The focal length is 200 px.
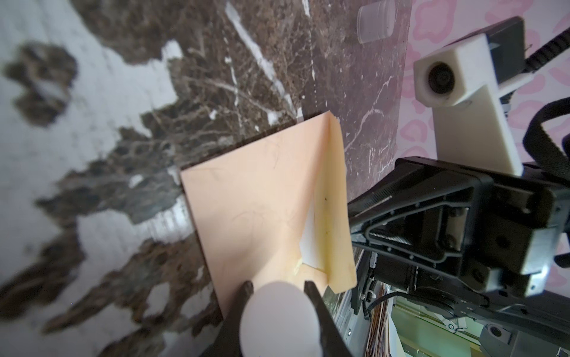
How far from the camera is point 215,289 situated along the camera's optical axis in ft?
0.262

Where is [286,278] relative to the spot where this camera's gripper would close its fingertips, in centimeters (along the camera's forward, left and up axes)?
(3.1, -0.7, -0.8)

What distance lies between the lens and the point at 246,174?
0.084 metres

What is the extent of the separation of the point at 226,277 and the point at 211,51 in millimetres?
79

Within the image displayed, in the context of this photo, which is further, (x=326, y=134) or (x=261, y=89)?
(x=326, y=134)

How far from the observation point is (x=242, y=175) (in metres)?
0.082

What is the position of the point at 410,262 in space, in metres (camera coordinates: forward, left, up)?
(0.142, -0.096, -0.056)

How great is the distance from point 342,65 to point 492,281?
164mm

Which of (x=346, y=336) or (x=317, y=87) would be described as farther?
(x=317, y=87)

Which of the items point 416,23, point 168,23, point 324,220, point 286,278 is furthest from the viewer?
point 416,23

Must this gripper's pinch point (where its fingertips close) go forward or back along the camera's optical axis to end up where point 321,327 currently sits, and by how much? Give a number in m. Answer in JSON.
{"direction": "back", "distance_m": 0.027}

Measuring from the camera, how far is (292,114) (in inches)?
4.27

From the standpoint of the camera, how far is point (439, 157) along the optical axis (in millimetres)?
167

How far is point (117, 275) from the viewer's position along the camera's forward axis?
2.07 inches

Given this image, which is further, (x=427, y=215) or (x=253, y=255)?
(x=427, y=215)

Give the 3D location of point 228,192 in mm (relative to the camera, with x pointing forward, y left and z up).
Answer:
(78, 19, -5)

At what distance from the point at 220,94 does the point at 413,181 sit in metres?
0.149

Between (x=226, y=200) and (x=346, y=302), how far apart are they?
0.301 meters

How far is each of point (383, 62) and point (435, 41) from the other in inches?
12.81

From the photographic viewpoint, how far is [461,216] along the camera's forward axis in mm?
126

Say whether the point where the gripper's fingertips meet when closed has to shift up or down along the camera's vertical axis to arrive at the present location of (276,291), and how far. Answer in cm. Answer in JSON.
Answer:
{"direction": "up", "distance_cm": 1.7}

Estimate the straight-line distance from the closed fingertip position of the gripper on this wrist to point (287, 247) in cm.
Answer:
2.9

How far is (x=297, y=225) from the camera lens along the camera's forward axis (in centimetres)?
12.6

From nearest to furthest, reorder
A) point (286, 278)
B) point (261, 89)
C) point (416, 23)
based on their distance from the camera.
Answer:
point (261, 89) < point (286, 278) < point (416, 23)

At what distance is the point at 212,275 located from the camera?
0.254ft

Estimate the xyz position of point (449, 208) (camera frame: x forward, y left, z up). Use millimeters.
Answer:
(131, -114, -18)

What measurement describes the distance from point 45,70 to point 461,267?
20.4cm
